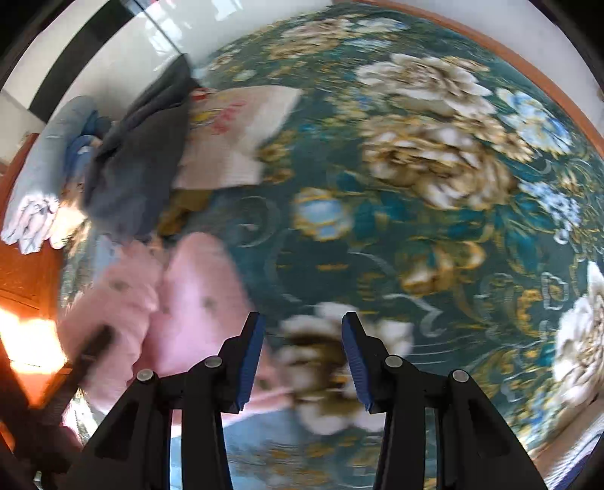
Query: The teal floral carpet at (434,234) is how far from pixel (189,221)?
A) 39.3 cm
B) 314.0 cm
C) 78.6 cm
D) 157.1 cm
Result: A) 39.3 cm
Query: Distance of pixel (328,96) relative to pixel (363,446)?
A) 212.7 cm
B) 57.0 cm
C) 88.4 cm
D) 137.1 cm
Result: B) 57.0 cm
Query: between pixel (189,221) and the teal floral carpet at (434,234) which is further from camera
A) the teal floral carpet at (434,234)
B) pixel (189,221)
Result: B) pixel (189,221)
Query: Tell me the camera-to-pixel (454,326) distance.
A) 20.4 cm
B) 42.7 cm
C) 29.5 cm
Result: A) 20.4 cm
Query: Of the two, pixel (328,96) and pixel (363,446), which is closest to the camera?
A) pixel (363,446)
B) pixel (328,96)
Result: A) pixel (363,446)
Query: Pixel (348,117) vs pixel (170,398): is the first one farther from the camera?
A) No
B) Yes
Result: B) Yes
